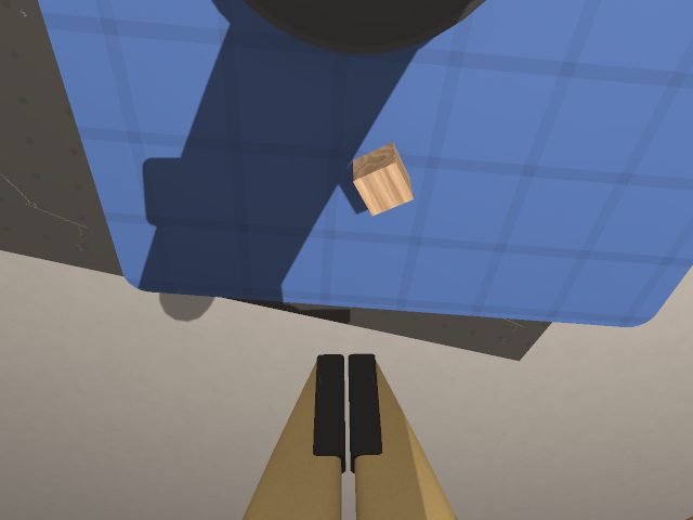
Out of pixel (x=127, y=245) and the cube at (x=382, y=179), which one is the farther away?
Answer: pixel (x=127, y=245)
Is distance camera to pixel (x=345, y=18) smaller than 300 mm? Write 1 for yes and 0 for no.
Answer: 1
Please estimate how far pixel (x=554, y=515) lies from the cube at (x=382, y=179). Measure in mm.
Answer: 2350 mm
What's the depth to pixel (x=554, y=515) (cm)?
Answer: 202.2 cm
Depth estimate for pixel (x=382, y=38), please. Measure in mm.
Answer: 178 mm
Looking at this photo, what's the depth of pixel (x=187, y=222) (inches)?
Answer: 10.5 in
